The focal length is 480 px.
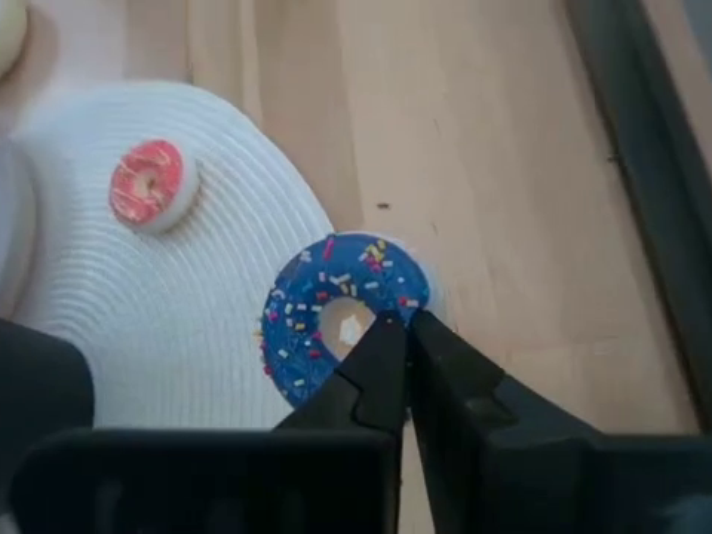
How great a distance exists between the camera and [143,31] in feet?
1.00

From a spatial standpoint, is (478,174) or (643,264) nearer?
(643,264)

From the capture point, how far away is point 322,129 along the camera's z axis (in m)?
0.23

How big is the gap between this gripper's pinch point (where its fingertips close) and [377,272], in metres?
0.02

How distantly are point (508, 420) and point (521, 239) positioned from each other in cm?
13.5

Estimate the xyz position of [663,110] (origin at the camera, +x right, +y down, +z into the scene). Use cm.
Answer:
(10.8, -5.5, 16.6)

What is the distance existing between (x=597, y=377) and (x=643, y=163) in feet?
0.26

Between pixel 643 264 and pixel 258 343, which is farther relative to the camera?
pixel 258 343

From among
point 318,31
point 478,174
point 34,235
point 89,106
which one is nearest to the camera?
point 478,174

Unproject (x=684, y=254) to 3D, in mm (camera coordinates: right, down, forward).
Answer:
(109, -4, 157)

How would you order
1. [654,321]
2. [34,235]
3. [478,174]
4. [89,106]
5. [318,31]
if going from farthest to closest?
1. [89,106]
2. [34,235]
3. [318,31]
4. [478,174]
5. [654,321]

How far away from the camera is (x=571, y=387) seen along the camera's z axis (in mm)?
166

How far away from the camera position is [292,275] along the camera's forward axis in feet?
0.40

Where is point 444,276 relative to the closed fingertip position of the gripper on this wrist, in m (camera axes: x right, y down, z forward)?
(0.025, -0.014, 0.083)

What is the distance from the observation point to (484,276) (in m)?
0.19

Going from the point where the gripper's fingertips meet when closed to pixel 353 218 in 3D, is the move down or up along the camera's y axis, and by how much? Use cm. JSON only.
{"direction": "up", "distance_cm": 4.0}

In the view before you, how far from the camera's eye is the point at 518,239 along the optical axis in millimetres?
186

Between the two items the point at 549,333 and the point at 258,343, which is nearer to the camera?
the point at 549,333

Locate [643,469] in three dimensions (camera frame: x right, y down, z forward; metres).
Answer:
(0.020, 0.014, 0.033)

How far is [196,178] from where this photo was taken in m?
0.24

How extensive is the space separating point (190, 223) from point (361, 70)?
0.11m

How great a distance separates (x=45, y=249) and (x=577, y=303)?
28.5 centimetres

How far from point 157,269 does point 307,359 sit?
0.523 feet

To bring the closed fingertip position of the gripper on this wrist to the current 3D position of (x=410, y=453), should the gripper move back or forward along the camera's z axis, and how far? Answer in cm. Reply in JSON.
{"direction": "forward", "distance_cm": 6.9}

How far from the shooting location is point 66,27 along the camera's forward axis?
33.9 centimetres

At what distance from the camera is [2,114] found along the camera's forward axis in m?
0.34

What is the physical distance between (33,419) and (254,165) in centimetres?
14.7
